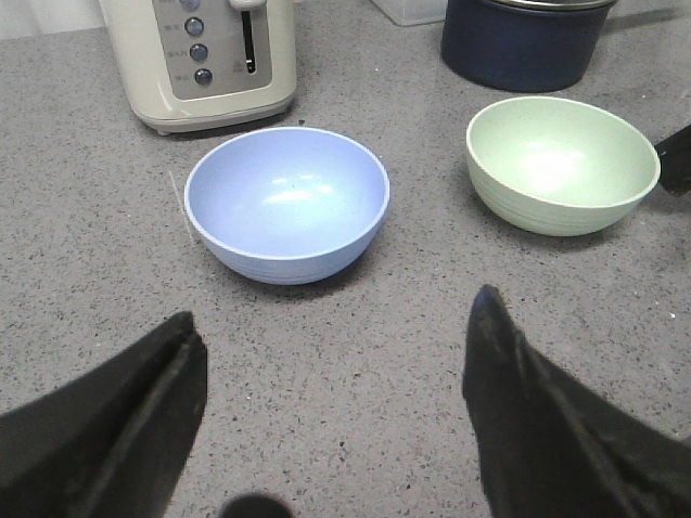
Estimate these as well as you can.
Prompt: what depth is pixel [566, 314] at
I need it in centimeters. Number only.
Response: 35.2

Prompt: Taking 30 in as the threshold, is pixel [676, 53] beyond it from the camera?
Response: no

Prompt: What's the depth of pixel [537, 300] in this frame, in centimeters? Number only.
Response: 35.9

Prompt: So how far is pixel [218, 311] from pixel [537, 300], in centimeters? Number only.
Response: 21.1

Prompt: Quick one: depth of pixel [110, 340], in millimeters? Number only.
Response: 334

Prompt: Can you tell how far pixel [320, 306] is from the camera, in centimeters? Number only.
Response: 35.5

